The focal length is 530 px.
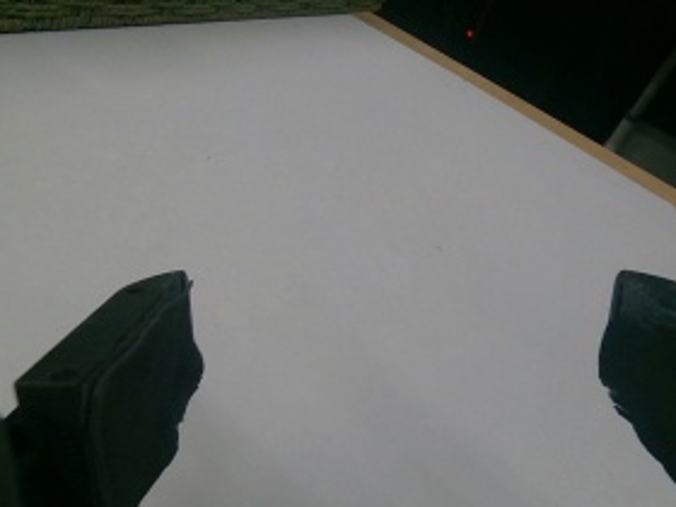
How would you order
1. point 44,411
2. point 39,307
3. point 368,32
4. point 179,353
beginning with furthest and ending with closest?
point 368,32 > point 39,307 > point 179,353 > point 44,411

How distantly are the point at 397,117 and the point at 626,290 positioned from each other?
11.54 inches

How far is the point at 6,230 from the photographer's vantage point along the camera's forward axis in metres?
0.193

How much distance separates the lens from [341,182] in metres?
0.279

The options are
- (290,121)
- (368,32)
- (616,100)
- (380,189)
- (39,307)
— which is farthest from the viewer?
(616,100)

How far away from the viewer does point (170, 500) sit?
0.457 ft

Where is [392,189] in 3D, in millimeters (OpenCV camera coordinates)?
(30, -35, 289)

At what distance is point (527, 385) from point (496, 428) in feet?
0.096

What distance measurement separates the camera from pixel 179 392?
85 millimetres

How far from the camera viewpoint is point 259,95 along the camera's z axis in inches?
12.87

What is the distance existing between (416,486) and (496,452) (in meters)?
0.035

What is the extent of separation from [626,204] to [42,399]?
1.258ft

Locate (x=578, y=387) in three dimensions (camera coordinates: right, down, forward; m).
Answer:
(0.101, 0.056, 0.215)

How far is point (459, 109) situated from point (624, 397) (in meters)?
0.348

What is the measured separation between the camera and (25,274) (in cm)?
18.1

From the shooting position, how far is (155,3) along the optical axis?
1.157 ft

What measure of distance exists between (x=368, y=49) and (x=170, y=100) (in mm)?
211

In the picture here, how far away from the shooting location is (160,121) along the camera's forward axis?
10.80 inches

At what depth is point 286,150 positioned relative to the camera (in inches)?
11.33

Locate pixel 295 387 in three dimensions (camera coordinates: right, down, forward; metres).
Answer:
(-0.014, 0.045, 0.177)

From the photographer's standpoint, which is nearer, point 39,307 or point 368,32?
point 39,307

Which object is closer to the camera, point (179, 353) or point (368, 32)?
point (179, 353)

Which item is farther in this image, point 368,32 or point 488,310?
point 368,32
